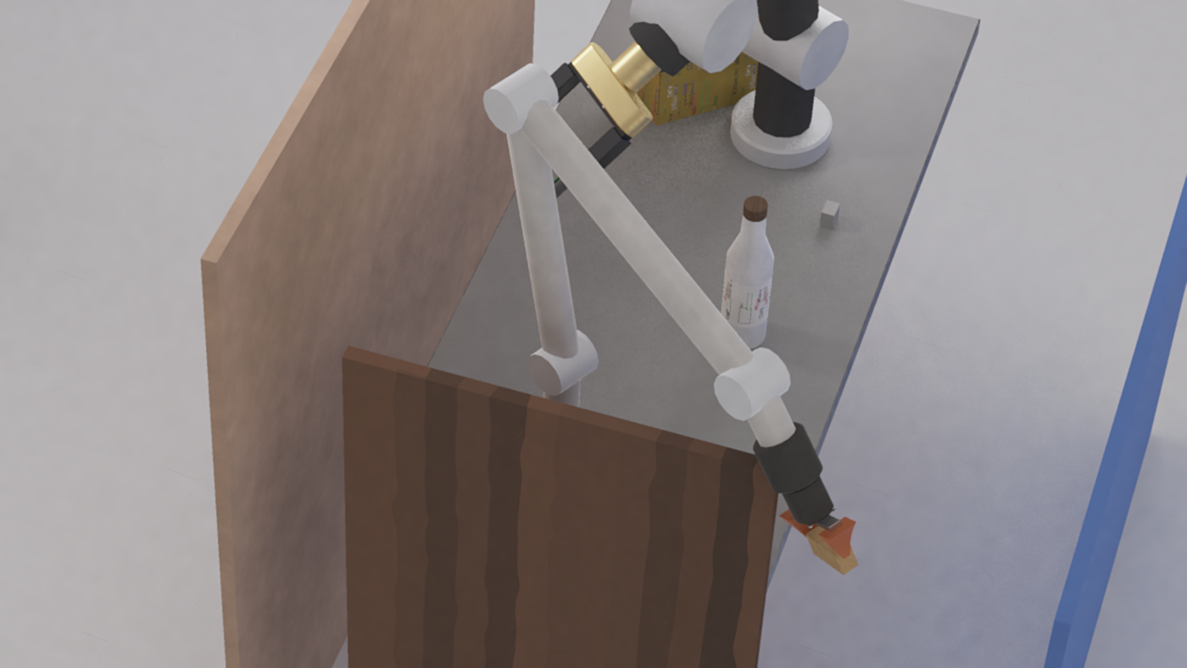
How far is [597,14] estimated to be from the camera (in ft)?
19.387

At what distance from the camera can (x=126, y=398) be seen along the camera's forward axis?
17.150ft

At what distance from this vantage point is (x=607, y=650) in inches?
162.11

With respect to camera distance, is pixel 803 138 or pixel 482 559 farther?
pixel 803 138

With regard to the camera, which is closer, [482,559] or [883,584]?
[482,559]

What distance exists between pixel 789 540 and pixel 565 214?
84.4 centimetres

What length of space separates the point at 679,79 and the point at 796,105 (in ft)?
0.554

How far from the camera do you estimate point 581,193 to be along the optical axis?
377.0cm

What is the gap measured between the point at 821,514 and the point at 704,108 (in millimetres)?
993

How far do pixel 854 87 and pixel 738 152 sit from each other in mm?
217

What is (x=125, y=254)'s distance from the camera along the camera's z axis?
5.446m

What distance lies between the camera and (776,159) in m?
4.529

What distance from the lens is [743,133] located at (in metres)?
4.540

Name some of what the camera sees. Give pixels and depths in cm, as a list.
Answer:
- block [829, 215]: 444.9 cm

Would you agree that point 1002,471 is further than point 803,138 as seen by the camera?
Yes

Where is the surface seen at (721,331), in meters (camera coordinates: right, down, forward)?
(0.143, -0.003, 3.726)

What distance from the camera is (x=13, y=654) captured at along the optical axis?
4.868 meters

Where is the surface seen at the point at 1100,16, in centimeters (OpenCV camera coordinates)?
(90.3, -56.6, 596.2)
